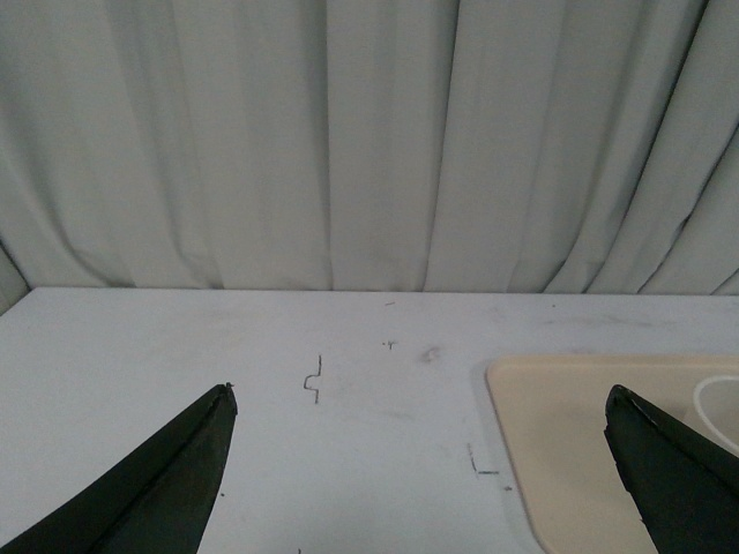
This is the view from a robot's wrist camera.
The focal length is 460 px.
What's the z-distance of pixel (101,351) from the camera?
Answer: 50.8 cm
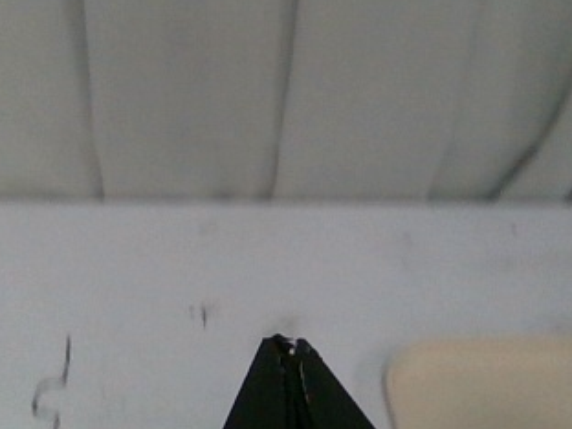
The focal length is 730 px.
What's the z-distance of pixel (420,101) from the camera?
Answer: 47.2 cm
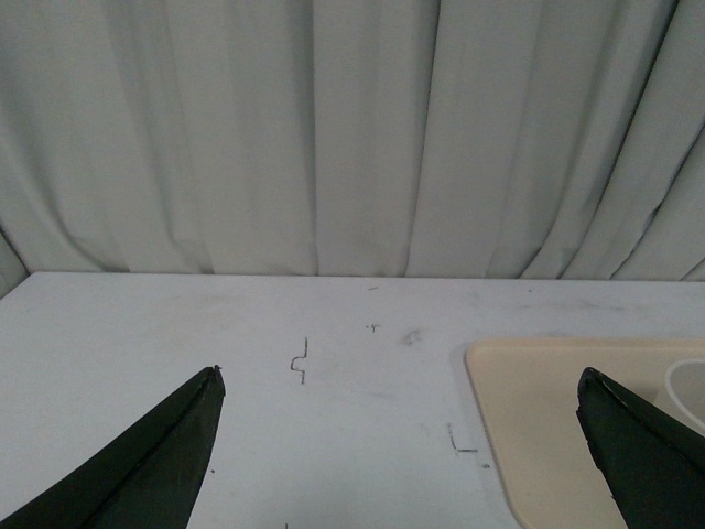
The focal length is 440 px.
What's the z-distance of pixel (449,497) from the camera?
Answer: 34.2 cm
